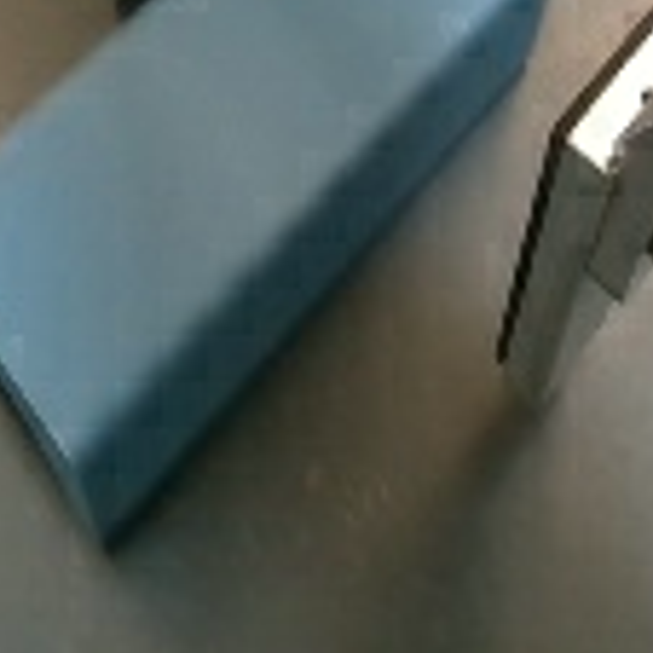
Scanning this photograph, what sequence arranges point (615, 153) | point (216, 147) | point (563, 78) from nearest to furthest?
point (615, 153) → point (216, 147) → point (563, 78)

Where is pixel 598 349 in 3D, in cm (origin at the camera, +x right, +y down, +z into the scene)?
(4.2, 0.3, 14.4)

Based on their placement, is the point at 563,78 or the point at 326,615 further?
the point at 563,78

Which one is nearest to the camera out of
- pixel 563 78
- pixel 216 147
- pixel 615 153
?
pixel 615 153

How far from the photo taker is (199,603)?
125mm

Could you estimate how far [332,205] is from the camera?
126 millimetres

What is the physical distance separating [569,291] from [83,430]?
0.206 ft

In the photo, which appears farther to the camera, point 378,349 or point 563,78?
point 563,78

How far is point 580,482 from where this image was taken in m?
0.135

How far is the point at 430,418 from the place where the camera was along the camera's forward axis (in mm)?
138

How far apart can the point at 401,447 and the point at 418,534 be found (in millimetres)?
10

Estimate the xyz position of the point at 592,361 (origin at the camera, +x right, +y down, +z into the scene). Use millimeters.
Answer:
(41, 4, 143)

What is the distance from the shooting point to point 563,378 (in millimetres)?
136

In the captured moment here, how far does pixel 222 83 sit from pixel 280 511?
0.047 meters

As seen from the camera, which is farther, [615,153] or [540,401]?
[540,401]

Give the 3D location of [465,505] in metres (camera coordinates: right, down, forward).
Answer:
(0.020, 0.019, 0.133)

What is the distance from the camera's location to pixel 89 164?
12.3 centimetres

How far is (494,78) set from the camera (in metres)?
0.151

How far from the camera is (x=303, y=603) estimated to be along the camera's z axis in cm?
12.6

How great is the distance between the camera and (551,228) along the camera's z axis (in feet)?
0.373

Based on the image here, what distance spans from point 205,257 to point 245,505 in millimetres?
29

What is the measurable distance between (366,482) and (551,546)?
0.089 ft

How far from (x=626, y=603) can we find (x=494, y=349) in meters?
0.034
